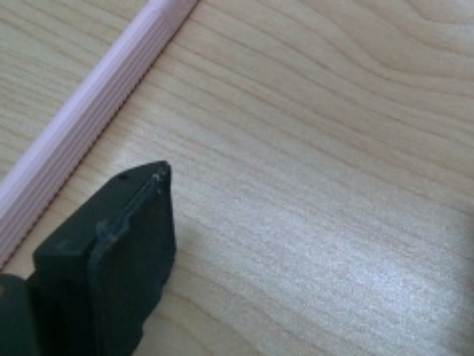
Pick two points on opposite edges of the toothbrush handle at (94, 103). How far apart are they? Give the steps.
True size: about 1.1 cm
Edge pixels: (77, 89), (111, 117)
Size in the image = sqrt((111 - 77)^2 + (117 - 89)^2) = 44 px
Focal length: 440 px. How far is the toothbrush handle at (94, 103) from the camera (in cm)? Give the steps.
Distance = focal length * true size / size in the image = 440 * 1.1 / 44 = 11.0 cm
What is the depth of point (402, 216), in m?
0.108
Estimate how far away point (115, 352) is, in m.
0.065
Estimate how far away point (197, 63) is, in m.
0.133
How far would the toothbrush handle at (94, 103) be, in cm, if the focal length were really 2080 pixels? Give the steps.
Distance = focal length * true size / size in the image = 2080 * 1.1 / 44 = 52.0 cm
